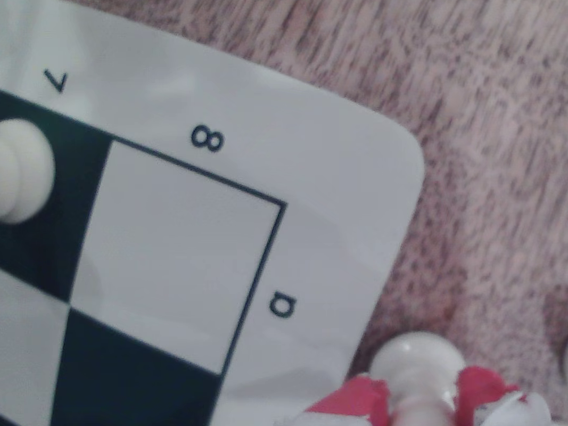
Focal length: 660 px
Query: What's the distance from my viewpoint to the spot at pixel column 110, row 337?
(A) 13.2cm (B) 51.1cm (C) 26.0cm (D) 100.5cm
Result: A
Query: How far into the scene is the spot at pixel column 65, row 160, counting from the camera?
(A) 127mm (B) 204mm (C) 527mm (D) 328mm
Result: A
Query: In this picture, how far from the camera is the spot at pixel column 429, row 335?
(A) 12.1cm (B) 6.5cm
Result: A
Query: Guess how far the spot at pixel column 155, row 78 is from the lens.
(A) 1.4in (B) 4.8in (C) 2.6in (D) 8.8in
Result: B
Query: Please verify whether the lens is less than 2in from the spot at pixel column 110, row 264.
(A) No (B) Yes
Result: A
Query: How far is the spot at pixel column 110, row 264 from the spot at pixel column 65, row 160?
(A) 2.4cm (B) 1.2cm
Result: A
